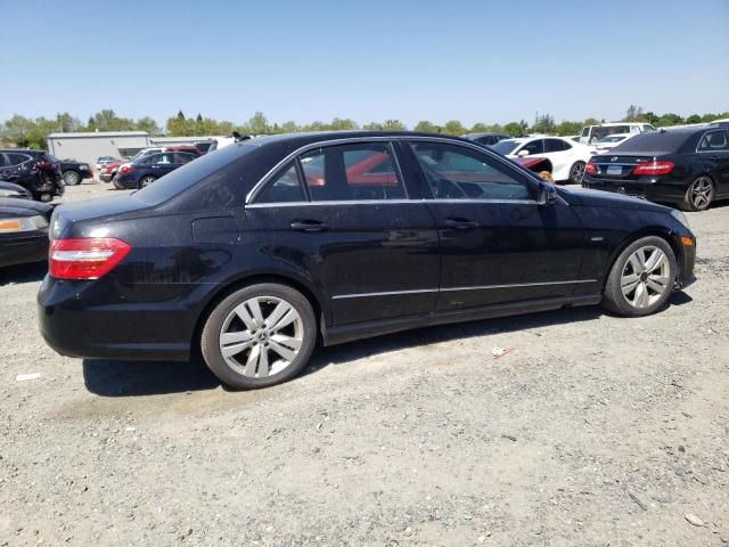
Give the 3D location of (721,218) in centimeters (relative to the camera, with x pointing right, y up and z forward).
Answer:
(610, 94, 943)

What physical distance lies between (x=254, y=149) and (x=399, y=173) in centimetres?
100

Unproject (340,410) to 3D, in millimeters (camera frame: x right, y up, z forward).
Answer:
(-145, -814, 3277)

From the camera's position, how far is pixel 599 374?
3664 mm

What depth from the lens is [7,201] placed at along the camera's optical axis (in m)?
6.43

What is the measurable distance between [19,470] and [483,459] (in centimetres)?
232

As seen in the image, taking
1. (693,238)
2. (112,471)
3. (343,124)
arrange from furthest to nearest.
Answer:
(343,124)
(693,238)
(112,471)

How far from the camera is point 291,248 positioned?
3445 mm

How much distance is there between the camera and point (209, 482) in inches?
104

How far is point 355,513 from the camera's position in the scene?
2414mm

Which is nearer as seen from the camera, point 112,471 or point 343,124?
point 112,471

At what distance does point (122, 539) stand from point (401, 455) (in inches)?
51.8

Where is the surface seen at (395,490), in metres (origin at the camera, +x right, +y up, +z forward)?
(0.14, -1.00, 2.55)

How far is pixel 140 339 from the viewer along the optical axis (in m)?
3.28

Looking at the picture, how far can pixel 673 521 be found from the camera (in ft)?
7.60

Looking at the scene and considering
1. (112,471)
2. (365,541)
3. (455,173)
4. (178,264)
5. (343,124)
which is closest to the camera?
(365,541)

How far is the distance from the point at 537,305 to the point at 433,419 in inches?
65.1

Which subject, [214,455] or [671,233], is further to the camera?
[671,233]

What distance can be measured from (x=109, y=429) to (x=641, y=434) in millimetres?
2933

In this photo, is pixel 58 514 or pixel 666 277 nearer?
pixel 58 514

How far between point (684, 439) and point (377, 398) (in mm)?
1680

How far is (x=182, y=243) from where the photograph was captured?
3.24m

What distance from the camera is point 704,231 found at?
827cm
